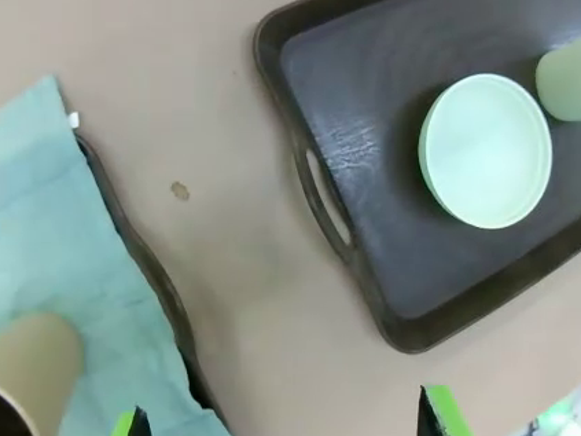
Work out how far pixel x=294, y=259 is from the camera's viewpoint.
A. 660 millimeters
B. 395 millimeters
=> B
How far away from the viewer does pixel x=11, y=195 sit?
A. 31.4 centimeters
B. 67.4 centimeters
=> A
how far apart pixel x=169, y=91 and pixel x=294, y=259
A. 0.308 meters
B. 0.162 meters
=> B
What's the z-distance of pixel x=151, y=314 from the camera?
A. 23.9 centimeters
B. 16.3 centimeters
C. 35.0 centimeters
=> C
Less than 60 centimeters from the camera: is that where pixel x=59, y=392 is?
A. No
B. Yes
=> B
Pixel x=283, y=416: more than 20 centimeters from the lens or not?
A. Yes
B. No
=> A
